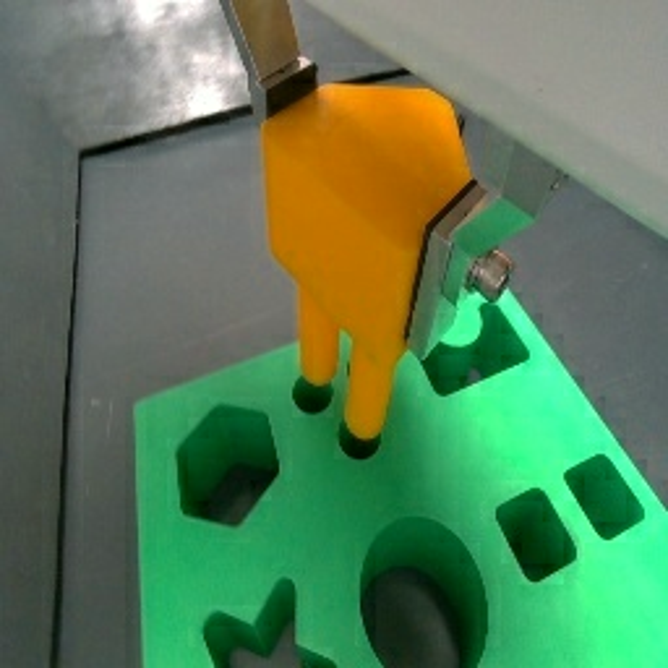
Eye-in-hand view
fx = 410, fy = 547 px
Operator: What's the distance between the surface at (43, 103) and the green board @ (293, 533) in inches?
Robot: 17.7 in.
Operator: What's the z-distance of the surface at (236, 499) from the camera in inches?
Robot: 9.5 in.
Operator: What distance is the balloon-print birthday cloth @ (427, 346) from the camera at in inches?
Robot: I don't see any balloon-print birthday cloth in this image.
